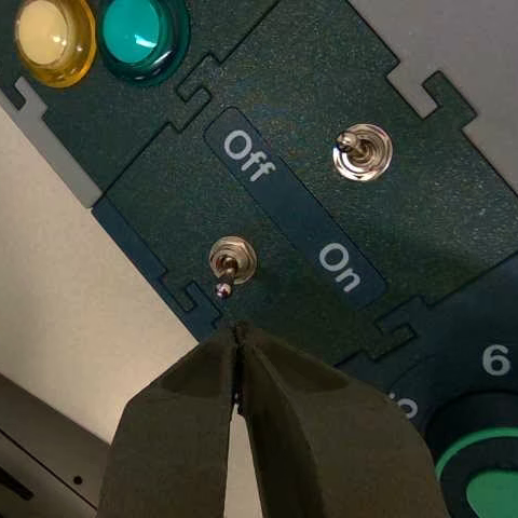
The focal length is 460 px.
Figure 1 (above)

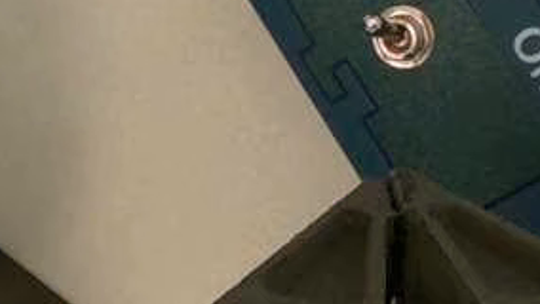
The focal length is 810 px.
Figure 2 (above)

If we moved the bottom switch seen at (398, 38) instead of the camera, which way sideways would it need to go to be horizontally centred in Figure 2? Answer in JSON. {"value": "left"}
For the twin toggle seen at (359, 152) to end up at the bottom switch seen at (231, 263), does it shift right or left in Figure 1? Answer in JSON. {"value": "left"}
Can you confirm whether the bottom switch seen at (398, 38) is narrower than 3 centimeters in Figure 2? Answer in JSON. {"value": true}
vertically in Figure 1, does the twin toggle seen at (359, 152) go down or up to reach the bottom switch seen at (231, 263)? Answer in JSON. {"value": "down"}
